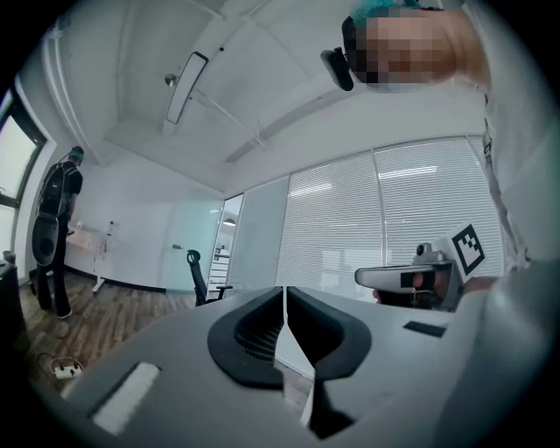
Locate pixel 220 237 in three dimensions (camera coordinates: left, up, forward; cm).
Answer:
(153.2, -37.6, 313.3)

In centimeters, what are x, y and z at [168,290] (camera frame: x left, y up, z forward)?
(233.4, -139.1, 204.7)

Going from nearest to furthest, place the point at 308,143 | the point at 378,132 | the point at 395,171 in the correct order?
the point at 395,171 → the point at 378,132 → the point at 308,143

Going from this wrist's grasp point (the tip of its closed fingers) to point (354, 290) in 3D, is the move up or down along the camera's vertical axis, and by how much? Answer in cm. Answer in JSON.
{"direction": "down", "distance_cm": 53.1}

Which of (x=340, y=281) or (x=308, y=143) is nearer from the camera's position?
(x=340, y=281)

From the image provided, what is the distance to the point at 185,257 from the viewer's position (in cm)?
241.9

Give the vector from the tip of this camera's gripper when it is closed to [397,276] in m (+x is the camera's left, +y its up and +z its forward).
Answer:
(-0.127, -0.009, 0.009)

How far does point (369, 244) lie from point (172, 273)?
3338mm

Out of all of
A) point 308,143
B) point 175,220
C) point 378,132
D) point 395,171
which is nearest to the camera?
point 395,171

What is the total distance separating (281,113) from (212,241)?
3036 millimetres

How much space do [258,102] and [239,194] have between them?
1818mm

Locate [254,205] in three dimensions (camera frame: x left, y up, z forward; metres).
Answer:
(0.483, 0.303, 2.254)

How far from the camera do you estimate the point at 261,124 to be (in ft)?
7.204

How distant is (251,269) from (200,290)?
759mm

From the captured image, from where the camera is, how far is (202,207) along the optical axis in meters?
2.772

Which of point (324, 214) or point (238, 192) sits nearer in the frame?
point (324, 214)

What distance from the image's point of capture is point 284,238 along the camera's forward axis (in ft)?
5.329

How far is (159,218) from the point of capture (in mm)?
2073

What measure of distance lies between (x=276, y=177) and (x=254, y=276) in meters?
1.545

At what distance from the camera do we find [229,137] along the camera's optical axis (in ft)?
8.315

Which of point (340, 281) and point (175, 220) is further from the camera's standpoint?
point (175, 220)

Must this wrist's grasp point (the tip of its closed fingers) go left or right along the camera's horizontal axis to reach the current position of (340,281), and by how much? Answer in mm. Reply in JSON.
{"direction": "right", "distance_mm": 519}

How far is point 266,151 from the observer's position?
8.078ft

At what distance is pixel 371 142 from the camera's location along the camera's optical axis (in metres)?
1.178

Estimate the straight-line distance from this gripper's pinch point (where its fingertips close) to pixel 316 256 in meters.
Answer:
1.265

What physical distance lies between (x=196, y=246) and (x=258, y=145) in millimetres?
2548

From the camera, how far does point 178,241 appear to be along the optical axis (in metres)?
2.325
